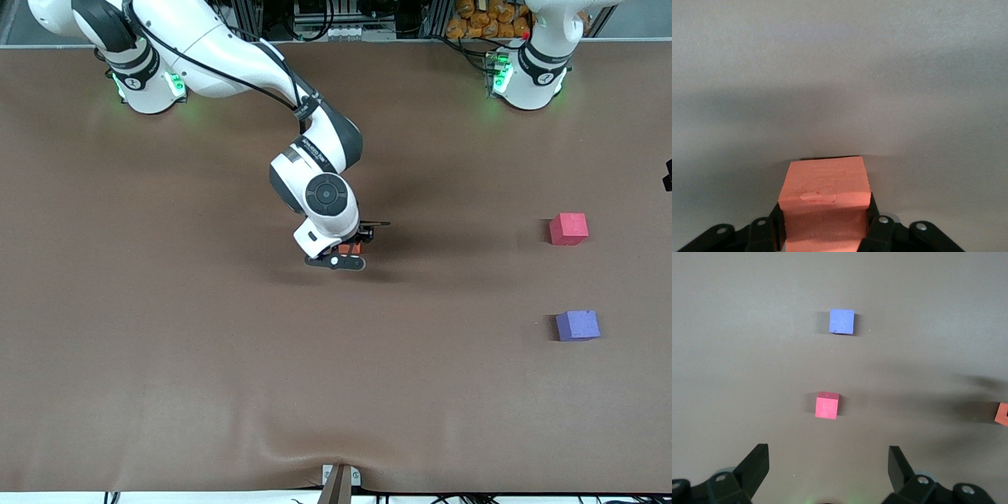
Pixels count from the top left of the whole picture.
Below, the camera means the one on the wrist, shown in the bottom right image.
The approach-axis offset between the TCP and the blue-purple cube at 842,321 is 0.372 metres.
The separation between the fingertips and the red-pink cube at 827,405 measures 0.406 metres.
The arm's lateral step to align the jaws with the blue-purple cube at 842,321 is 0.011 metres to the right.
